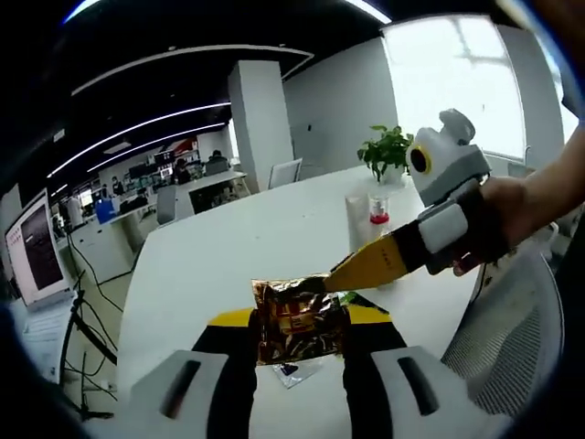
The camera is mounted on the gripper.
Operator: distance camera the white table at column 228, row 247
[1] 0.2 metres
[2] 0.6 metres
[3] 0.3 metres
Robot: 2
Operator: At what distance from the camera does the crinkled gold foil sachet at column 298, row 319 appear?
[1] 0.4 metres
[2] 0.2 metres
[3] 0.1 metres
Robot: 3
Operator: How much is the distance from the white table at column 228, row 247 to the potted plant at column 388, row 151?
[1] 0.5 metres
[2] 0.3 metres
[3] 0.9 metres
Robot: 3
